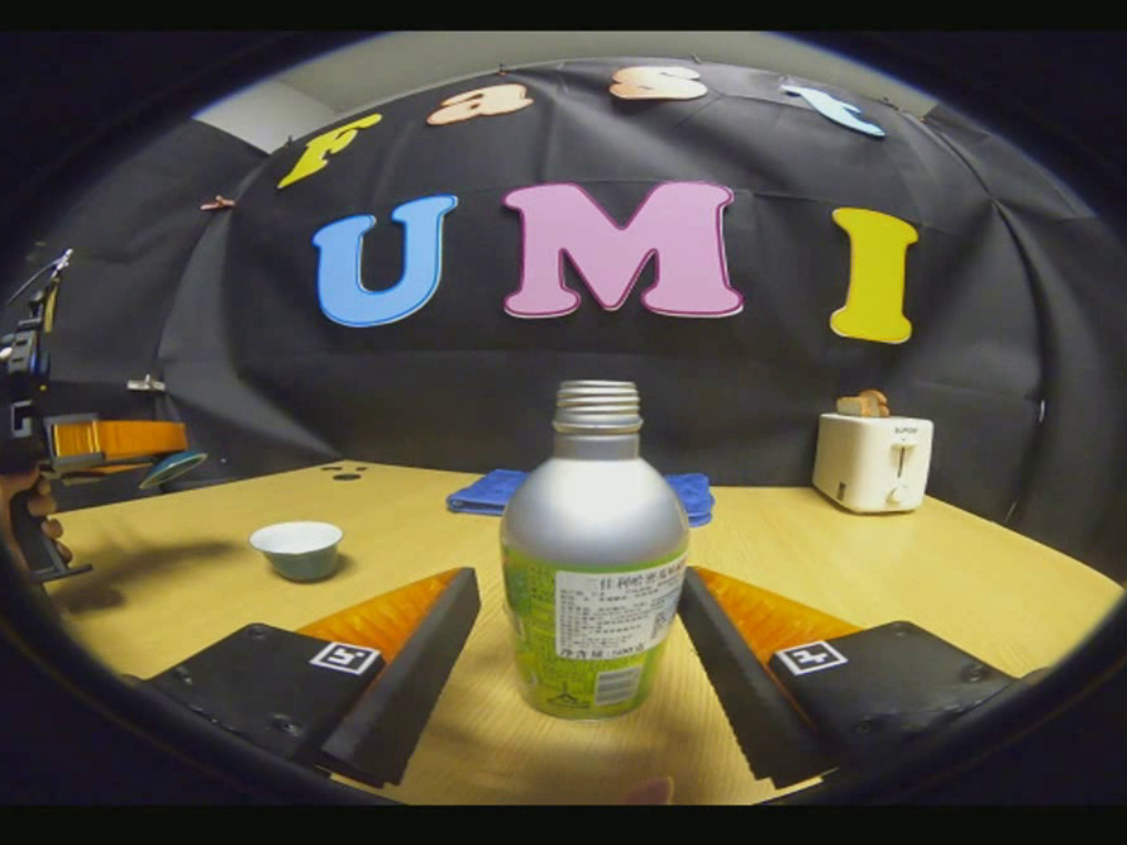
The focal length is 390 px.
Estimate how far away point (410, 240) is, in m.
0.533
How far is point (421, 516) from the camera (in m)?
0.452
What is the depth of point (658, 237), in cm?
48.5
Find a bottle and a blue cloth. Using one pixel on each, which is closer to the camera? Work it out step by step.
Bottle: at (596, 524), depth ~ 10.7 cm
Blue cloth: at (483, 496), depth ~ 49.7 cm
Compare the depths: 10.7 < 49.7
Answer: bottle
